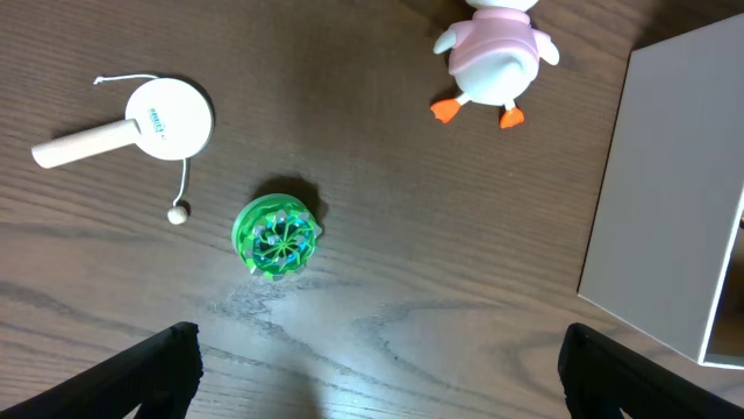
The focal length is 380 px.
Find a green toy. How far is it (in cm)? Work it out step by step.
Position in the image: (277, 231)
Endpoints: (251, 201), (301, 271)
Size in the image = √((301 − 251)² + (271 − 201)²) = 86 px
Physical size ≈ 5.3 cm
Distance from the camera = focal length × physical size / size in the image = 380 × 5.3 / 86 = 23.4 cm
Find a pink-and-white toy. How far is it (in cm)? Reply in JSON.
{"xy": [500, 48], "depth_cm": 21.5}
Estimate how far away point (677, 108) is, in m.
0.228
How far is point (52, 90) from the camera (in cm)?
23.2
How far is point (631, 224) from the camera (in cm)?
25.0
